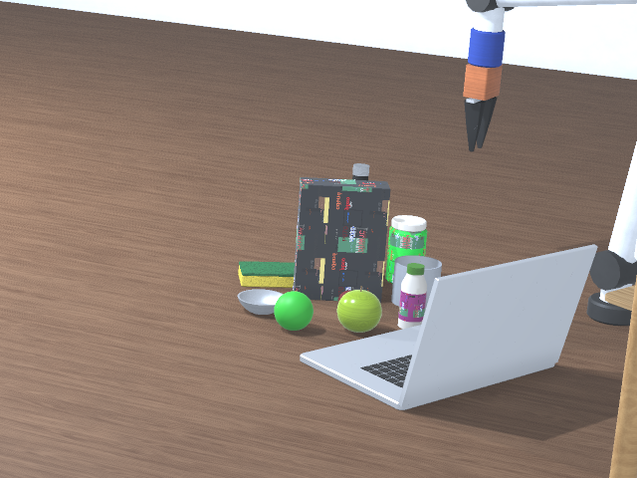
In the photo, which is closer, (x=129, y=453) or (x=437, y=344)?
(x=129, y=453)

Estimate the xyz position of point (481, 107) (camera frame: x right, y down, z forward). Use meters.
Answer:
(0.314, -0.254, 2.794)

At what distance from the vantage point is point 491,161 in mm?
3791

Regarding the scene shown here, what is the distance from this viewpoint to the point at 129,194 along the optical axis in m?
3.230

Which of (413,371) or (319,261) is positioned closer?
(413,371)

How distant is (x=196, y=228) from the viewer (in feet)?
9.866

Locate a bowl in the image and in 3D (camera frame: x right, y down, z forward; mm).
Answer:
[259, 301], at (-105, 110, 2563)

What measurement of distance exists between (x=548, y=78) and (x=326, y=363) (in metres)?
3.062

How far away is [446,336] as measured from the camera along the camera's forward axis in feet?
6.981

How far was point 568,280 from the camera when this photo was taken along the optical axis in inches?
89.28

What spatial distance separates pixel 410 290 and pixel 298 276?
232 millimetres

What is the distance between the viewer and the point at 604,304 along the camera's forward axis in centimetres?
259.2

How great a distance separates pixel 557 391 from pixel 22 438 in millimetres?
833

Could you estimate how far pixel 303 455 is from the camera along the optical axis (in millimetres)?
1978

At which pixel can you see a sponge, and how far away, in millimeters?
(266,274), 2658 millimeters

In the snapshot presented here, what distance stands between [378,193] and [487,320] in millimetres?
462

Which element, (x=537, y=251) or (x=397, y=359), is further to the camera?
(x=537, y=251)

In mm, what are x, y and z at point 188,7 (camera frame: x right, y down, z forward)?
(-519, -925, 5791)

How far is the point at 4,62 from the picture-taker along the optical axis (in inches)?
185.55
